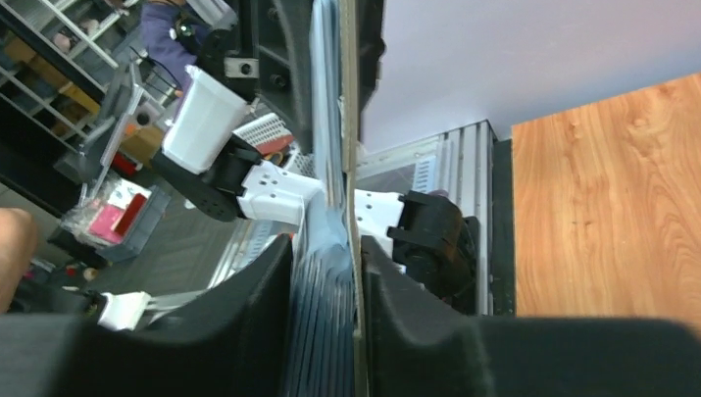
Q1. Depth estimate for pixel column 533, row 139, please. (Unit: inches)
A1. Maybe 25.3 in.

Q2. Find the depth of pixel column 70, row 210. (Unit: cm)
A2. Estimated at 344.1 cm.

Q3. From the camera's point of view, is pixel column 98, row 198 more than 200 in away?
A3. no

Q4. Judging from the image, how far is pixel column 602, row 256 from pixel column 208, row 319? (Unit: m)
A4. Estimated: 0.508 m.

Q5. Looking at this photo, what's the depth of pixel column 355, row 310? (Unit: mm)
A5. The camera is 119 mm from pixel column 355, row 310.

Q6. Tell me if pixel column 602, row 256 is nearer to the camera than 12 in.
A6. no

